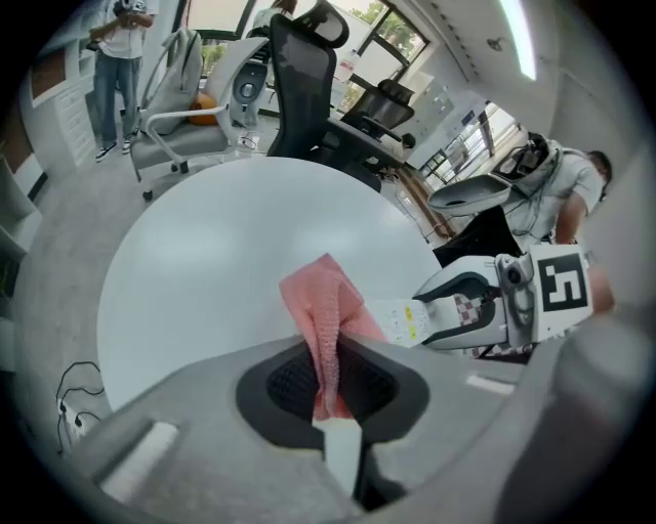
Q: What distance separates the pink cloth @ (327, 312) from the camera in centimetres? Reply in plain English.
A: Roughly 9.5 cm from the viewpoint.
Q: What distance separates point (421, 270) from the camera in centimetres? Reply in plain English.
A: Roughly 24.7 cm from the viewpoint.
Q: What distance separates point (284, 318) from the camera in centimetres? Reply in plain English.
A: Roughly 12.3 cm from the viewpoint.
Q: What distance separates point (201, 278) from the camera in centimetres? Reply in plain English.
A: Roughly 10.5 cm from the viewpoint.
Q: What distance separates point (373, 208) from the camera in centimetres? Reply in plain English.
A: Roughly 26.4 cm from the viewpoint.
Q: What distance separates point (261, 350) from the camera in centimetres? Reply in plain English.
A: Roughly 7.1 cm from the viewpoint.
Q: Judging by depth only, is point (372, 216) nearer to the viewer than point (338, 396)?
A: no
